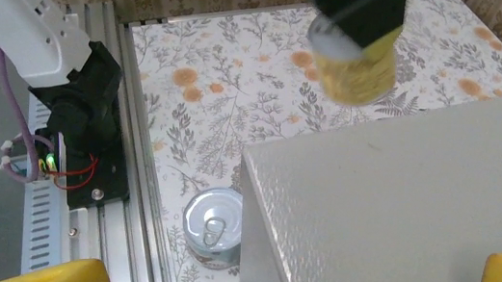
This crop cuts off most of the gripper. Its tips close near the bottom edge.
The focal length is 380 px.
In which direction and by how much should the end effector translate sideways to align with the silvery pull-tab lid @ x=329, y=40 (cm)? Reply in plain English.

To line the gripper up with the silvery pull-tab lid @ x=329, y=40, it needs to move 2.8 centimetres to the right.

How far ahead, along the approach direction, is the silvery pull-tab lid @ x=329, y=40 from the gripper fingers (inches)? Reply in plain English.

In the gripper's forward direction, the gap from the tips to the silvery pull-tab lid @ x=329, y=40 measures 8.4 inches.

